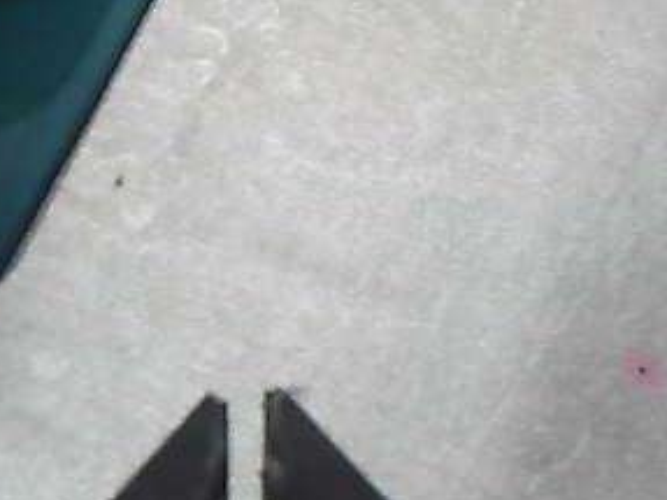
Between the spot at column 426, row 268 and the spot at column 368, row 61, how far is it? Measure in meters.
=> 0.072 meters
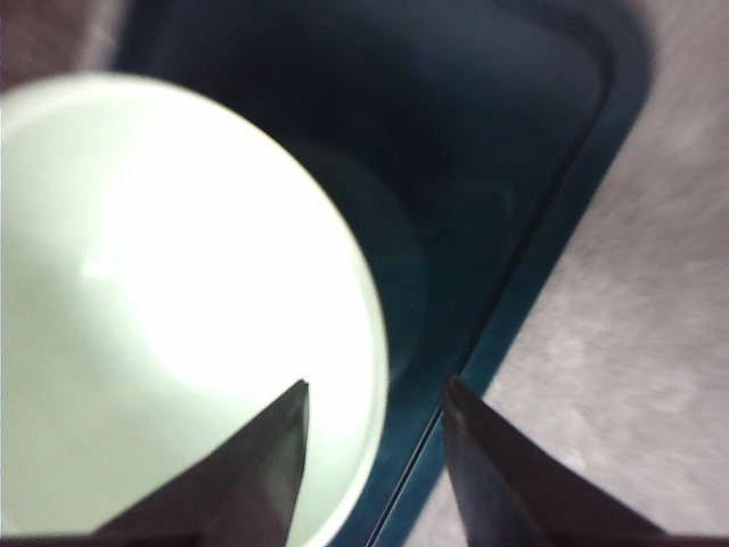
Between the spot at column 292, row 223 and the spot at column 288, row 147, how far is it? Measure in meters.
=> 0.050 meters
